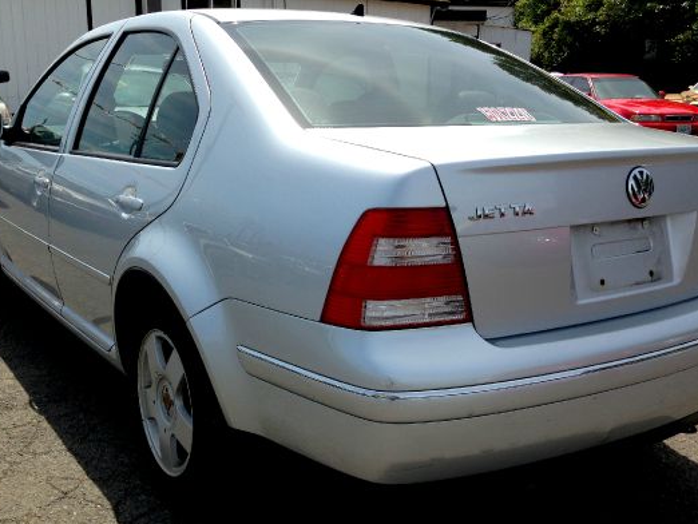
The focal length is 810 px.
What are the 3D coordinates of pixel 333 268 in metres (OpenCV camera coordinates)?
(-0.04, 0.01, 1.92)

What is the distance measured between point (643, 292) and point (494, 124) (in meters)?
0.67

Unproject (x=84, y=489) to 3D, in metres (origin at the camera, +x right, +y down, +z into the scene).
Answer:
(-0.93, 0.80, 2.82)

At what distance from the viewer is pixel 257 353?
2.08 metres

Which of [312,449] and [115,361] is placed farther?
[115,361]

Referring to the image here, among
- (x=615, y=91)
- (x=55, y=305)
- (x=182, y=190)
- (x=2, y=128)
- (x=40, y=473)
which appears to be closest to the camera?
(x=182, y=190)

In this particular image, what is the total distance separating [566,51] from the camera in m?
28.4

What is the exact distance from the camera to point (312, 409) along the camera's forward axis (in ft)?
6.46

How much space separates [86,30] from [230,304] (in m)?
16.5

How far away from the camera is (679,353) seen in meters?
2.20

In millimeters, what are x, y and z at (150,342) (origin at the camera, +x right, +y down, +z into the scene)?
(-664, 271, 2686)

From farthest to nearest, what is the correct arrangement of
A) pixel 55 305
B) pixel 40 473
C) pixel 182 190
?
pixel 55 305 > pixel 40 473 > pixel 182 190

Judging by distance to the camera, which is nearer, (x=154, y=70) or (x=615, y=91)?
(x=154, y=70)

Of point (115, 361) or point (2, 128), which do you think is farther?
point (2, 128)

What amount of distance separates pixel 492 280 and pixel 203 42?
1.33m

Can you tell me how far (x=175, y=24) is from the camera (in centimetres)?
286

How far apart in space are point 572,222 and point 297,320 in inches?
29.2

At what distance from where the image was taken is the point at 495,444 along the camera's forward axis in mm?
1926

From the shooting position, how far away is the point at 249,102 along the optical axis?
234 cm

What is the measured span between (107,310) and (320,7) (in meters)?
19.5

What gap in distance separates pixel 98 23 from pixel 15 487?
16374 mm

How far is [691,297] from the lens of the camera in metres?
2.37

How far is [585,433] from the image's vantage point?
6.75ft
